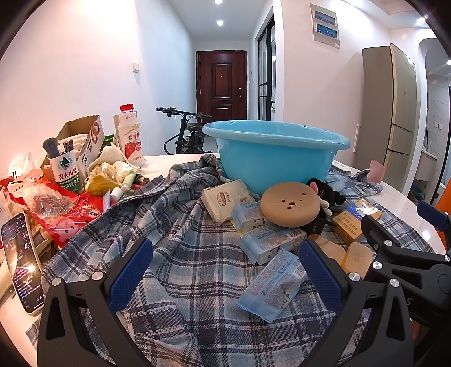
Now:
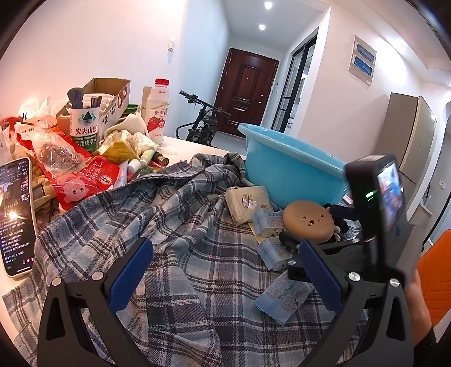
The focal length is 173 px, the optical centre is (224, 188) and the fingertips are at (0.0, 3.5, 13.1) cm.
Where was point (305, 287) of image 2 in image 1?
[293, 277]
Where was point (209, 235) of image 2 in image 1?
[190, 242]
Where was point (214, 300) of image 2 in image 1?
[197, 305]
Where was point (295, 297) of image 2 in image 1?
[283, 290]
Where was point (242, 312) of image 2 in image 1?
[223, 313]
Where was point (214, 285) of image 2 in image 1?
[196, 290]
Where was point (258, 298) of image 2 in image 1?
[240, 297]
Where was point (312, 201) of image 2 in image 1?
[292, 181]
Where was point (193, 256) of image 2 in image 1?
[175, 265]
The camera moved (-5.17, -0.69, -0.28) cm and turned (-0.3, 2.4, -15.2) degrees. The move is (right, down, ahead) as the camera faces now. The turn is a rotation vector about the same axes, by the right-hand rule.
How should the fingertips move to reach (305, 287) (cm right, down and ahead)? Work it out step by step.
Same point in image 1: (293, 277)
Lens distortion: too large to triangulate
Depth by eye: about 15.4 cm
Right of the camera: about 9.0 cm
Down from the camera: about 11.0 cm
From the fingertips = (right, down, depth) - fingertips = (9.0, 11.0, 15.4) - (0.0, 3.5, 13.1) = (9.0, 7.5, 2.3) cm
Between the fingers? no
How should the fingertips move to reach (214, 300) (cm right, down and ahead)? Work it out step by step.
Same point in image 1: (197, 305)
Lens distortion: too large to triangulate
Depth by eye: about 14.3 cm
Right of the camera: about -0.9 cm
Down from the camera: about 10.9 cm
From the fingertips = (right, down, depth) - fingertips = (-0.9, 10.9, 14.3) - (0.0, 3.5, 13.1) = (-0.9, 7.4, 1.2) cm
Between the fingers? no
